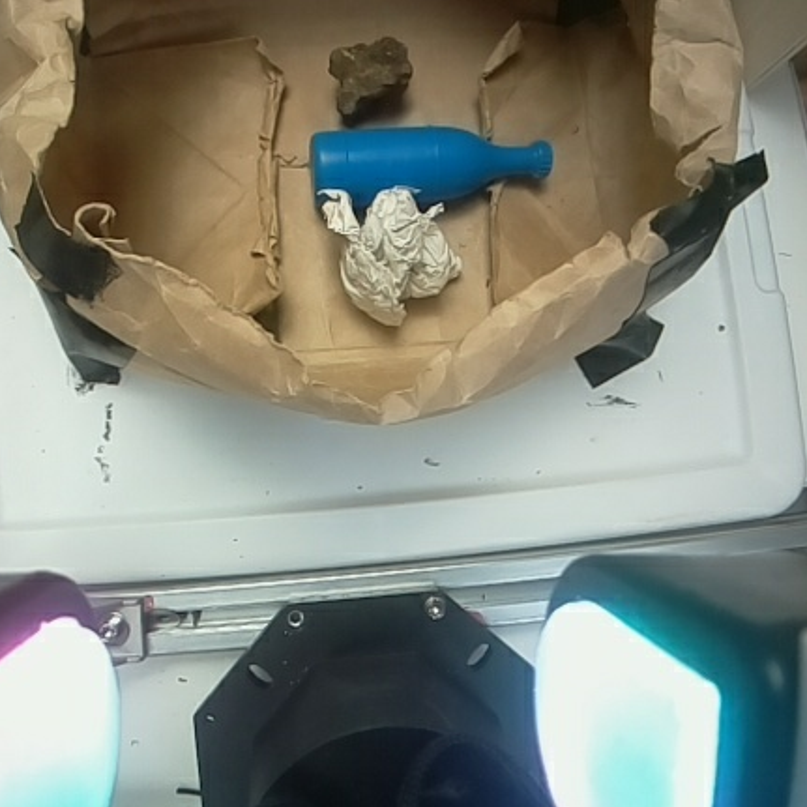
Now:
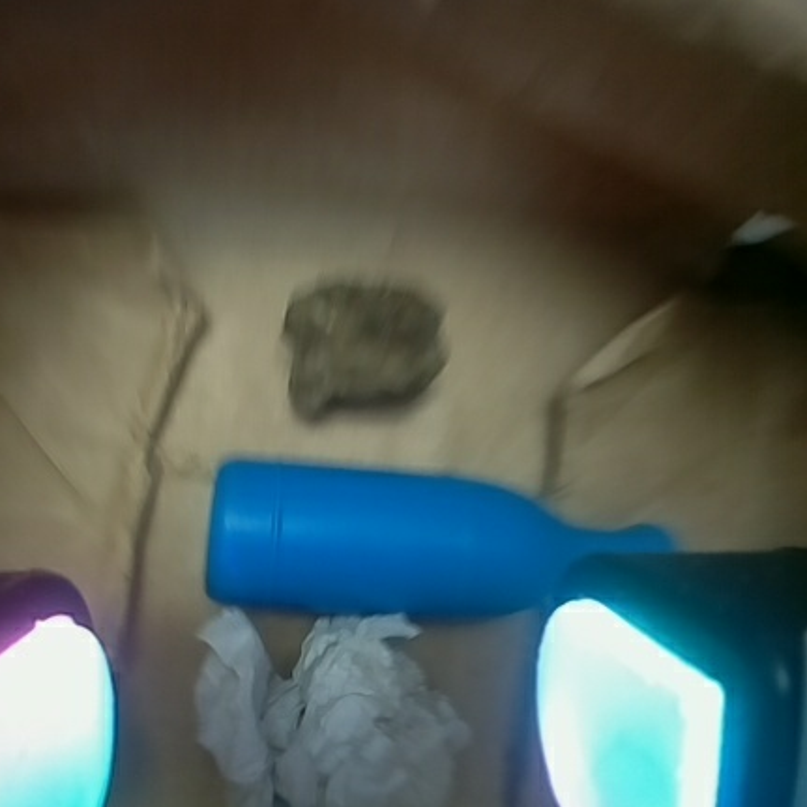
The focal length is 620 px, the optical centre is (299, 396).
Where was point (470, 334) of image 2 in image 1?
[429, 71]
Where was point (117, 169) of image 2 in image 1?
[229, 13]
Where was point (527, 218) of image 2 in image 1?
[448, 3]
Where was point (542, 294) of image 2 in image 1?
[464, 44]
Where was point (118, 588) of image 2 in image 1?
[268, 220]
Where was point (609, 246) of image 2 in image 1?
[496, 11]
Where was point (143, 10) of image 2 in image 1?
out of view
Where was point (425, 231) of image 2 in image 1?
[395, 21]
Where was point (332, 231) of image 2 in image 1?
[345, 30]
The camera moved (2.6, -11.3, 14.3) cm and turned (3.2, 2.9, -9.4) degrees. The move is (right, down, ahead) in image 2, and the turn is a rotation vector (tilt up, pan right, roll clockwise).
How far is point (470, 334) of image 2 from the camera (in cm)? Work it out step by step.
In image 1: (429, 71)
Lens distortion: too large to triangulate
Depth: about 16.2 cm
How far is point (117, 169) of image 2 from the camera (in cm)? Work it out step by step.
In image 1: (229, 13)
Lens distortion: too large to triangulate
Depth: about 15.1 cm
